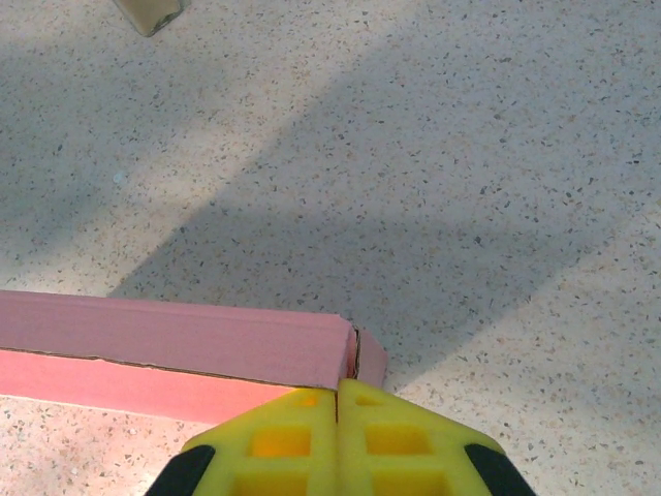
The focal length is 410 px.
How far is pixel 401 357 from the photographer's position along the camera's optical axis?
0.735ft

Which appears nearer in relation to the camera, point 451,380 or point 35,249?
point 451,380

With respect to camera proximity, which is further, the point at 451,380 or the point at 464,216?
the point at 464,216

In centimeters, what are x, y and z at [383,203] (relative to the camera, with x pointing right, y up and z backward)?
(3.2, 3.1, -25.2)

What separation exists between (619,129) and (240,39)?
27.1 centimetres

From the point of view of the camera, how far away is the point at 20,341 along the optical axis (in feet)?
0.378

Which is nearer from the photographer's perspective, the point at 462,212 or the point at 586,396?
the point at 586,396

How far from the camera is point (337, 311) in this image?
0.780 ft

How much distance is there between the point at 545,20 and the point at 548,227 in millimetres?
150

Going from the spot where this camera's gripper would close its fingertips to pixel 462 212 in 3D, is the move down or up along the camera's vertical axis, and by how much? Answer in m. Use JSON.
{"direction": "up", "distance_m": 0.058}

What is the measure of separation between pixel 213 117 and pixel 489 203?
0.660ft

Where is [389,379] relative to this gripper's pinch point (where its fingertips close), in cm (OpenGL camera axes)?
(3.0, -3.5, -12.8)

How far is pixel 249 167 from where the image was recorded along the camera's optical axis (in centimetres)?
27.7

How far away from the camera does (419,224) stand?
24.4cm

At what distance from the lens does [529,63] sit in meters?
0.263

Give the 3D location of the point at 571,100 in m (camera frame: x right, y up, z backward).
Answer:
(0.150, 0.095, -0.250)

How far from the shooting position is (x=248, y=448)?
0.066m

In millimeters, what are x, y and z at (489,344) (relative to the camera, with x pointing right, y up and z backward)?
(85, -50, -218)

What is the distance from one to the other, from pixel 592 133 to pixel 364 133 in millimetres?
139

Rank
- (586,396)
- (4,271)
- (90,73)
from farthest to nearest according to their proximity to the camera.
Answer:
(90,73), (4,271), (586,396)

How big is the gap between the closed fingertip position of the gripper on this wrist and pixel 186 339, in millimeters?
43

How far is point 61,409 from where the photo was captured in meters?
0.249

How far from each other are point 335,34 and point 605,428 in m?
0.299

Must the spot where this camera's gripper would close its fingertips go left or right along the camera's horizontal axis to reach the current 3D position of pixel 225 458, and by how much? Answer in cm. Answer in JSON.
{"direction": "left", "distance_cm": 1.7}

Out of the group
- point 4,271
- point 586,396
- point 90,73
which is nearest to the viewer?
point 586,396

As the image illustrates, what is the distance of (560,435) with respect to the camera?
200mm

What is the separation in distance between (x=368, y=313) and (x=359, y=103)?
0.144 meters
